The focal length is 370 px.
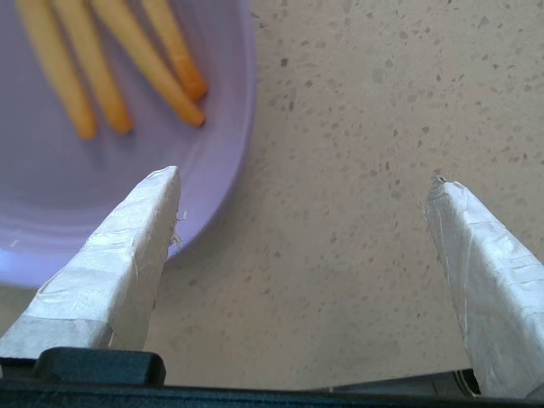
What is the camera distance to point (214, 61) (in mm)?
138

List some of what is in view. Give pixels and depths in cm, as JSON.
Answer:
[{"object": "plate", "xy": [18, 187], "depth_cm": 17.1}]

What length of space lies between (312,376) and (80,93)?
214 millimetres

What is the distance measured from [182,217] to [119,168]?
0.126 feet

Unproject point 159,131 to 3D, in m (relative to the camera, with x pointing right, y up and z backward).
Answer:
(-0.049, 0.032, -0.158)

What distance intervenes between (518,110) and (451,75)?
0.04m

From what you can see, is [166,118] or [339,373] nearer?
[166,118]

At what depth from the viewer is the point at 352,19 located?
0.14 metres

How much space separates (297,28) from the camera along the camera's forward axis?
0.14 metres

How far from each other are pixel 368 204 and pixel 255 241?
6.0 cm

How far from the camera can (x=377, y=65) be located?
0.490 ft

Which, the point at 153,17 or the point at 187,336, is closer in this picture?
the point at 153,17

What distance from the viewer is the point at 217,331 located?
0.22 m

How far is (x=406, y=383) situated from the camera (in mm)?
253

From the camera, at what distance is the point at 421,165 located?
6.71 inches

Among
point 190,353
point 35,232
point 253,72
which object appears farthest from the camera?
point 190,353

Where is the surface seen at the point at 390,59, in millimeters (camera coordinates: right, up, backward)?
(48, 59, -148)

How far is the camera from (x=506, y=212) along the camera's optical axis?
0.18 meters
